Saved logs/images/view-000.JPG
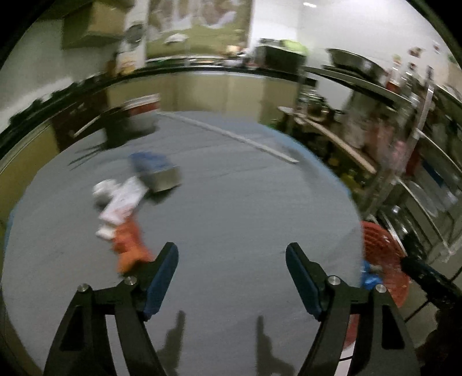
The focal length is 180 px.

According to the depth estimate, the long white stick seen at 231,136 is 0.477 m from the camera.
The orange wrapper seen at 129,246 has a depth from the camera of 0.188 m.
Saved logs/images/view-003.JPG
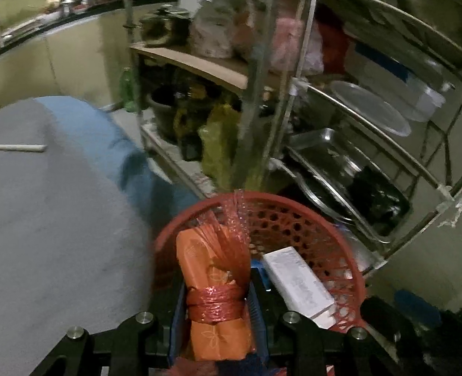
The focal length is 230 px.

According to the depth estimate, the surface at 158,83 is 1.036 m from the camera.
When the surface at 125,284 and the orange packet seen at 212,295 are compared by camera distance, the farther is the surface at 125,284.
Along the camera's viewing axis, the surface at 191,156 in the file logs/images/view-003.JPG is 0.803 m out.
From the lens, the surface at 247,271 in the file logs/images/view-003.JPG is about 0.102 m away.
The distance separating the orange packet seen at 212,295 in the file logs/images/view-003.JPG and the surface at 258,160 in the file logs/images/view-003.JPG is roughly 0.456 m.
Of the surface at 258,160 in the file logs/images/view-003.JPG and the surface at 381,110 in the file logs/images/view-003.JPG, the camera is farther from the surface at 258,160 in the file logs/images/view-003.JPG.
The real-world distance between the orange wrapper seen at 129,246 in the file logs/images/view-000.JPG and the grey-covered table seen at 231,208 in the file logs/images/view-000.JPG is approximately 0.164 m.
